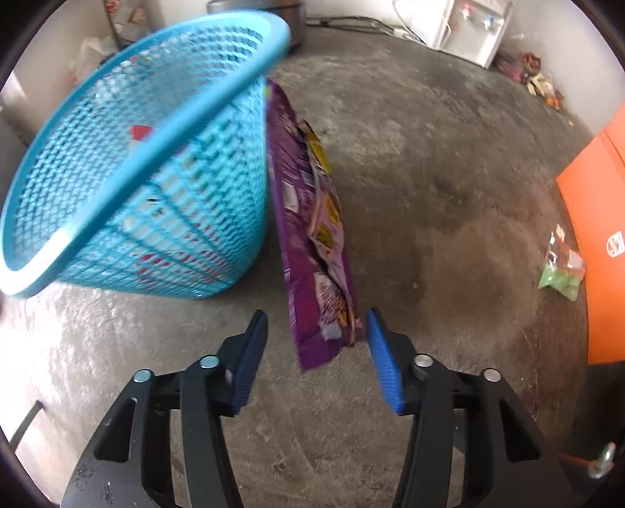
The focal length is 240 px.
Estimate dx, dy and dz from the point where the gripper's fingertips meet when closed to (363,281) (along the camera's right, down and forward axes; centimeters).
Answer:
(5.0, -0.6, 15.7)

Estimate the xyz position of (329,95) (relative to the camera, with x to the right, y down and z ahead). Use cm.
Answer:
(1.7, -33.1, 41.3)

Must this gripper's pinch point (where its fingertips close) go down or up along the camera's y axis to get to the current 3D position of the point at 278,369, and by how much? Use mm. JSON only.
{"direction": "down", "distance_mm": 94}

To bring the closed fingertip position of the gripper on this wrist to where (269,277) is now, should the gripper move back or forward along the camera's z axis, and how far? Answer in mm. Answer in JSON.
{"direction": "forward", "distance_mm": 156}

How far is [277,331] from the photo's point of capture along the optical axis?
265 mm

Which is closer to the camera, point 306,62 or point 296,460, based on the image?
point 296,460

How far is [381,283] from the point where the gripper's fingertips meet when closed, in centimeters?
17.5

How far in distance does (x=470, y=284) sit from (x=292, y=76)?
21.95 inches

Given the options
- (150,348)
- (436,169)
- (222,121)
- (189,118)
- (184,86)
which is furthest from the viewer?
(436,169)

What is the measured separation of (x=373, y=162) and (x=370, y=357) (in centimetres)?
28.3

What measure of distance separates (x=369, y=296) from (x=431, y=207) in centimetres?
16.9

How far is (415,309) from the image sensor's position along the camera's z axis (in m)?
0.277

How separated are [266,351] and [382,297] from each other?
152mm

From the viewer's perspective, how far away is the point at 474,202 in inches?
13.24

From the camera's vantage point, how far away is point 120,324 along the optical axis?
25.4 cm

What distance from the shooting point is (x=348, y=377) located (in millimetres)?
250

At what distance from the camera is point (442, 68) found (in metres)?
0.519

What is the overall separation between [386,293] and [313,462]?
0.772 ft

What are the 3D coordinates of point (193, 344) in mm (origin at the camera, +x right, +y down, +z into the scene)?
(-159, 110, 255)

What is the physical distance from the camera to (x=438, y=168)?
0.356m

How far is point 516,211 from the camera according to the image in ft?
1.111

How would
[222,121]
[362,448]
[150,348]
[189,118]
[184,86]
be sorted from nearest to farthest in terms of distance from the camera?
1. [189,118]
2. [222,121]
3. [184,86]
4. [362,448]
5. [150,348]

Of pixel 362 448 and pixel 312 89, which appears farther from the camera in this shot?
pixel 312 89

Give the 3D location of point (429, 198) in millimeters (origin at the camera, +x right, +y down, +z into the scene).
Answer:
(166, -89, 332)

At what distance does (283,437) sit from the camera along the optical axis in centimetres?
22.2

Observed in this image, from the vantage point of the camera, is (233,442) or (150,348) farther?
(150,348)

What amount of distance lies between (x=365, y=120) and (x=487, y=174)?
10.33 inches
